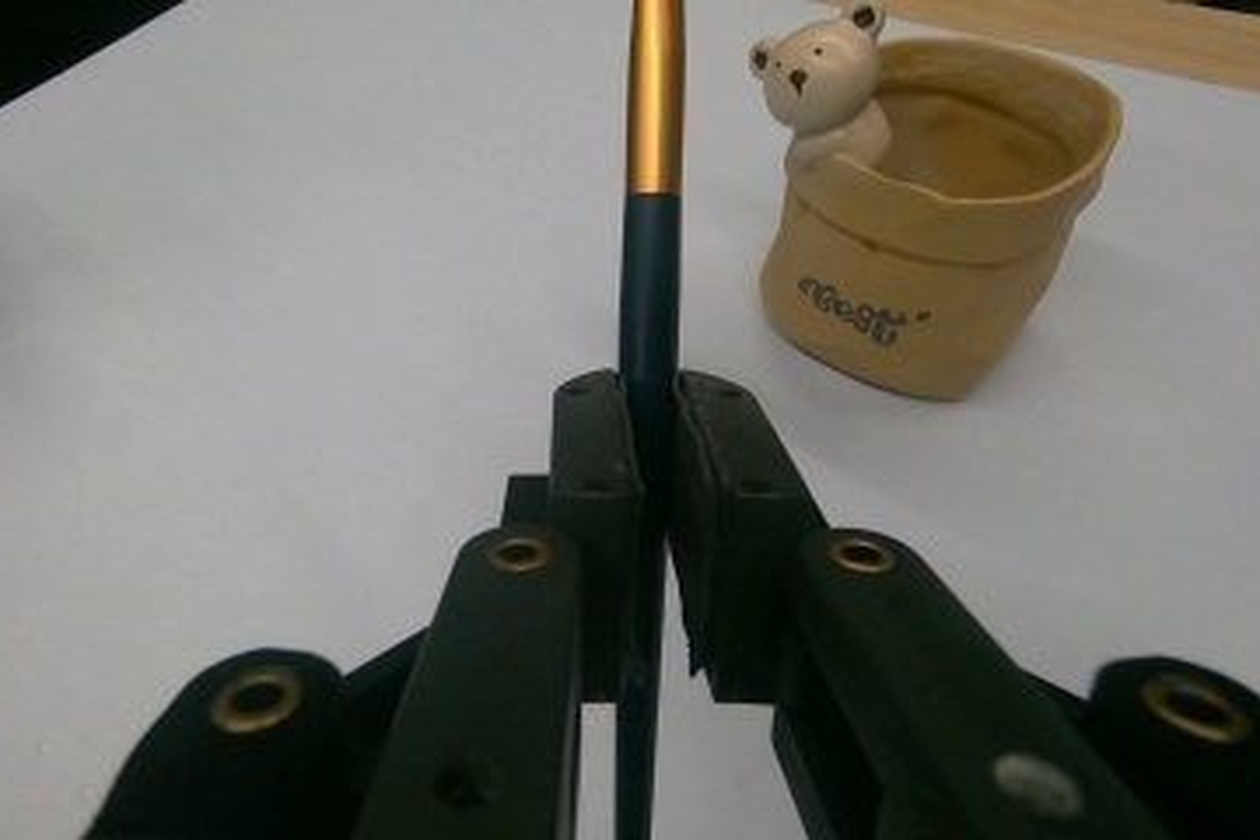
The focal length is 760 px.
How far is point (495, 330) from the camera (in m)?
0.284
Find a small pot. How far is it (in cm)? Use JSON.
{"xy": [943, 246], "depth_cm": 18.4}
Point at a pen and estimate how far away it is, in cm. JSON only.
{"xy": [652, 211], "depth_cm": 8.6}
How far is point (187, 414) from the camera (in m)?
0.283
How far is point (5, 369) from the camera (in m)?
0.314
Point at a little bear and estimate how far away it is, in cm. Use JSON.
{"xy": [817, 82], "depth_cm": 17.9}
